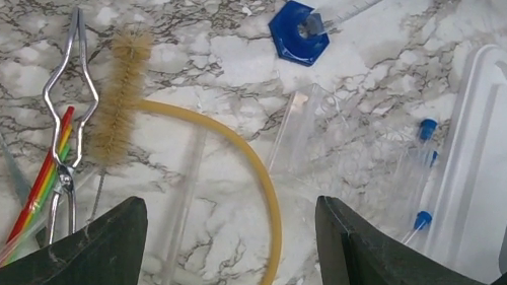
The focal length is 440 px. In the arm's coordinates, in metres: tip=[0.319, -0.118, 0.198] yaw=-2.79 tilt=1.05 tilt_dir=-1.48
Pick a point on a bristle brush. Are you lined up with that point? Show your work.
Bristle brush: pixel (132, 42)
Where the gripper would land if it went straight down: (138, 207)
Offset right in the image ≈ -0.013 m
Offset up in the image ≈ 0.109 m
Image right, in the arm's axes = (cos(yaw), sin(yaw)) = (cos(-2.79), sin(-2.79)) = (-0.939, -0.344)
Image up, in the arm's axes = (-sin(yaw), cos(yaw)) = (0.344, -0.939)
Move = offset right · image right + offset up · image up = -0.013 · (-0.939, -0.344) + 0.109 · (0.344, -0.939) = (0.050, -0.098) m
New position = tip + move = (0.319, -0.118) + (0.050, -0.098) = (0.369, -0.216) m
Distance to move = √(0.050² + (-0.098)²) = 0.110 m
Lined up (within 0.02 m)? 0.110 ≥ 0.02, so no
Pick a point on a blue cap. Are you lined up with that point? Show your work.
Blue cap: pixel (428, 125)
Where the gripper would land if it went straight down: (138, 207)
Offset right in the image ≈ 0.271 m
Offset up in the image ≈ 0.076 m
Image right, in the arm's axes = (cos(yaw), sin(yaw)) = (cos(-2.79), sin(-2.79)) = (-0.939, -0.344)
Image up, in the arm's axes = (-sin(yaw), cos(yaw)) = (0.344, -0.939)
Move = offset right · image right + offset up · image up = 0.271 · (-0.939, -0.344) + 0.076 · (0.344, -0.939) = (-0.228, -0.165) m
New position = tip + move = (0.319, -0.118) + (-0.228, -0.165) = (0.091, -0.283) m
Distance to move = √((-0.228)² + (-0.165)²) = 0.281 m
Lined up (within 0.02 m)? 0.281 ≥ 0.02, so no
